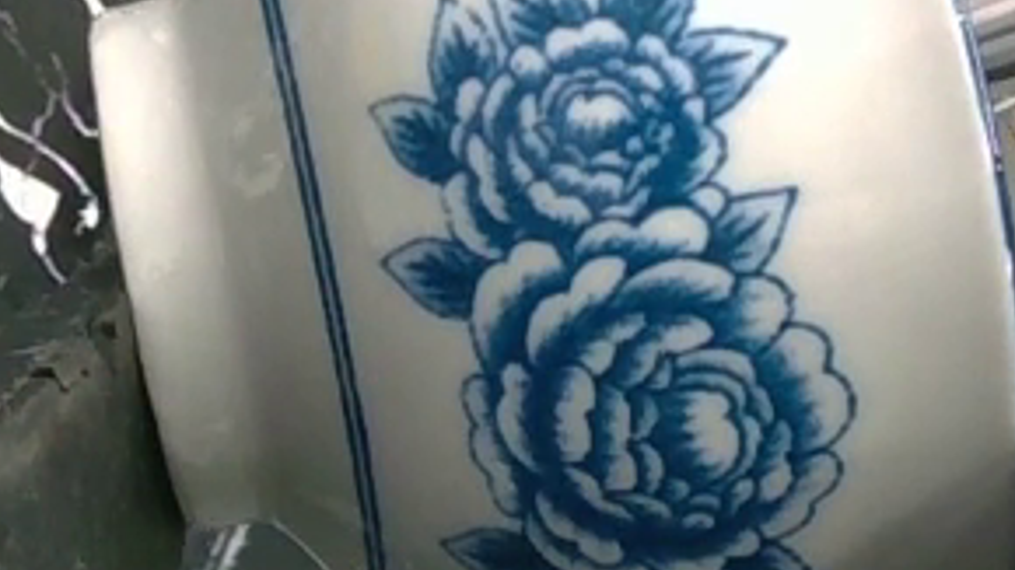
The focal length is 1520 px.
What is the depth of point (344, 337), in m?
0.107
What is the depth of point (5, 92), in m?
0.404
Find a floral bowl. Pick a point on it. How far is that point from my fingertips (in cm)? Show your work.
Where the fingertips would meet: at (550, 264), depth ≈ 14.9 cm
Floral bowl: at (554, 176), depth ≈ 9.9 cm
Forward = object depth - fingertip depth = 9.9 - 14.9 = -5.0 cm
Right of the fingertips ≈ 0.1 cm
Down from the fingertips ≈ -1.2 cm
Straight-line distance = √(forward² + right² + down²) = √((-5.0)² + 0.1² + (-1.2)²) = 5.1 cm
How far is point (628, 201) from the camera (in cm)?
9.8
